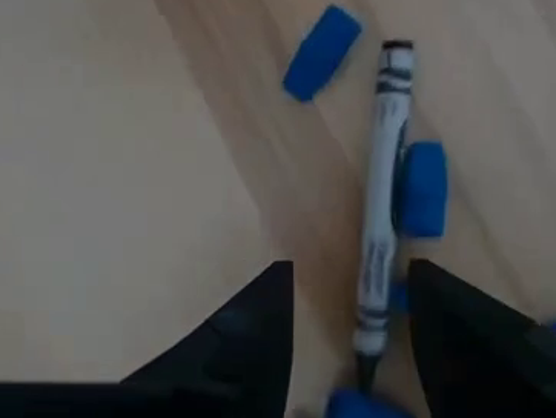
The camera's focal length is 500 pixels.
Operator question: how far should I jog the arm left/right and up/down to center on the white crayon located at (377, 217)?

Before approaching the white crayon located at (377, 217), the arm must first move 0.4 inches to the right and 0.2 inches up.

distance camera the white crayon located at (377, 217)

The photo places the white crayon located at (377, 217) at a depth of 5.1 inches.

